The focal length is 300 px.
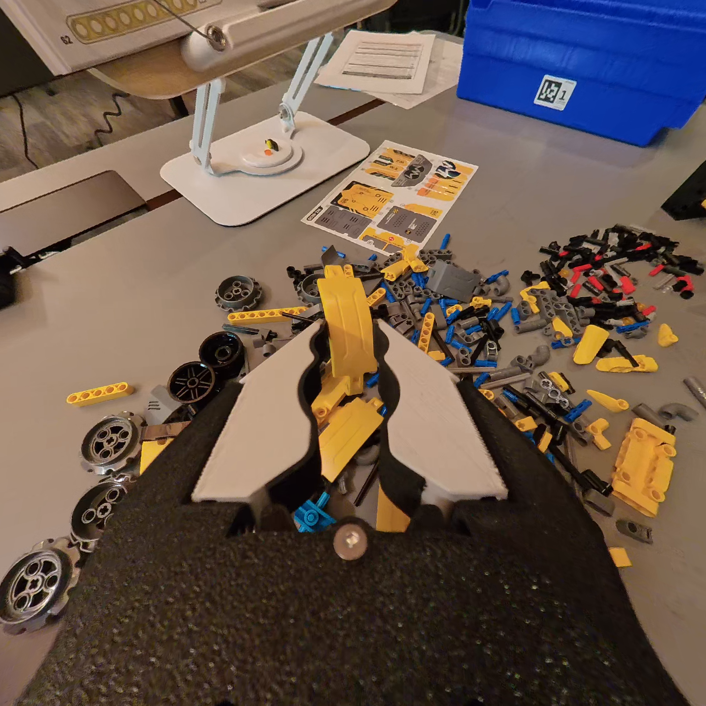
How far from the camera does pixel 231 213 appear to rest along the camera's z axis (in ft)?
1.035

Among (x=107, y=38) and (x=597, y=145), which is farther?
(x=597, y=145)

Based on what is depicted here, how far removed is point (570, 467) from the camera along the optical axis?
18.1cm

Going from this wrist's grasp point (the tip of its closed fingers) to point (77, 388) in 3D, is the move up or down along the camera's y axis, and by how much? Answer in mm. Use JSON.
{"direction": "down", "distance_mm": 41}

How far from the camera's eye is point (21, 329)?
0.246m

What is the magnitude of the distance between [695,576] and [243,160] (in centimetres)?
51.1

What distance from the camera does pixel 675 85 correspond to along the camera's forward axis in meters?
0.324

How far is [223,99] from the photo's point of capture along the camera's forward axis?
6.876 ft

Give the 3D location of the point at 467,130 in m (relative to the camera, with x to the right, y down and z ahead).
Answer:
(0.157, -0.305, 0.407)

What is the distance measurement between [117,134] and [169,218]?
93.18 inches

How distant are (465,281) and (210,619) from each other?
251 mm

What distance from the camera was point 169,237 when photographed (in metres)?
0.303

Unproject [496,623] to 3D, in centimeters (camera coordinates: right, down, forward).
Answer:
(2.1, 3.9, 4.3)

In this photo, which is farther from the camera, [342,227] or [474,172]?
[474,172]

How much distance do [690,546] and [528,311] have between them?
16.9 centimetres

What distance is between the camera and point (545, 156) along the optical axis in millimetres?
371

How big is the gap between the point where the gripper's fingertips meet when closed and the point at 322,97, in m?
0.496

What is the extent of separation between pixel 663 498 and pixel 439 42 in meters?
0.798

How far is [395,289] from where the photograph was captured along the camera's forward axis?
0.848 ft

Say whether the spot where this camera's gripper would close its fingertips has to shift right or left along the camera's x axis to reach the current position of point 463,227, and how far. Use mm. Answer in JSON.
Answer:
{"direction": "right", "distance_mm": 114}

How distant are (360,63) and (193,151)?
0.403 m

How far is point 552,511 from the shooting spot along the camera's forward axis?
60 millimetres

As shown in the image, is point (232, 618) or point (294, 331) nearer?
point (232, 618)

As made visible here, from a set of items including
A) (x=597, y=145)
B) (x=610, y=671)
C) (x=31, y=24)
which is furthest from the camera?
(x=597, y=145)

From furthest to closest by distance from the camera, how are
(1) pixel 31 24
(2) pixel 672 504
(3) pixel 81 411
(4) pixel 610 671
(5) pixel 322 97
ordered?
(5) pixel 322 97
(3) pixel 81 411
(2) pixel 672 504
(1) pixel 31 24
(4) pixel 610 671

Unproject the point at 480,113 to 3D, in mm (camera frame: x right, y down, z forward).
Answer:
(185, -347, 430)

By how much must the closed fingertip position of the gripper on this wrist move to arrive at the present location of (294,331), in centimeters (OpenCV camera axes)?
(-4.6, -0.3, 8.2)
